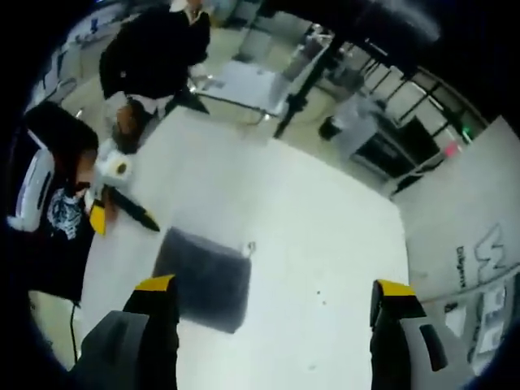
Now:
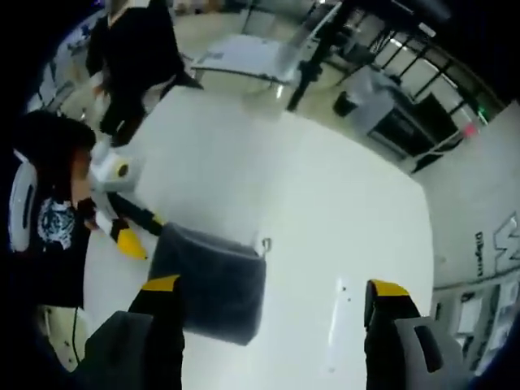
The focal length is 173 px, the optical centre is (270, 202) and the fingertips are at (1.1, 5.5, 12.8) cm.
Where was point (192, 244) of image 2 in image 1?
[187, 243]
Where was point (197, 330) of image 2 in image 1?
[190, 317]
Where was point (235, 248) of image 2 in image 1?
[224, 249]
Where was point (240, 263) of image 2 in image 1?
[228, 262]
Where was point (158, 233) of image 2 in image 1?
[154, 229]
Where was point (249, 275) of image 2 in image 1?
[236, 272]
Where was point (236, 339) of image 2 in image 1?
[223, 328]
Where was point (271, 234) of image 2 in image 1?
[257, 239]
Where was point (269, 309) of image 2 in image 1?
[253, 305]
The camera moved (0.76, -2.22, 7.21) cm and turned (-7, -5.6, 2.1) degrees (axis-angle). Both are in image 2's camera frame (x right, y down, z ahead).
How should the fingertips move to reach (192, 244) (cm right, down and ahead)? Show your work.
Same point in image 1: (187, 243)
Lens distortion: small
Corrected for the turn = (187, 243) rotated by (7, 5.6, -2.1) degrees = (210, 223)
Parallax in y = 223 - 244 = -21 px
Pixels from centre = 223 - 202 = 21 px
Depth = (focal length × move down - pixels from centre × move ahead) / parallax = (173 × (-2.22) - 21 × 7.21) / (-21) = (-384.06 - 151.41) / (-21) = -535.47 / (-21) = 25.5 cm
Right of the camera ≈ -12.8 cm
Down from the camera ≈ 6.7 cm
Offset = (right, down, depth) - fingertips = (-12.8, 6.7, 25.5) - (1.1, 5.5, 12.8) = (-13.9, 1.2, 12.7) cm
Between the fingers? no
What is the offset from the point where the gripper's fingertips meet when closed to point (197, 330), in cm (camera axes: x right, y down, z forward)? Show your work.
Same point in image 1: (190, 317)
Lens distortion: too large to triangulate
Depth ≈ 20.4 cm
Right of the camera ≈ -11.8 cm
Down from the camera ≈ 20.6 cm
Offset = (right, down, depth) - fingertips = (-11.8, 20.6, 20.4) - (1.1, 5.5, 12.8) = (-12.9, 15.1, 7.6) cm
Between the fingers? no
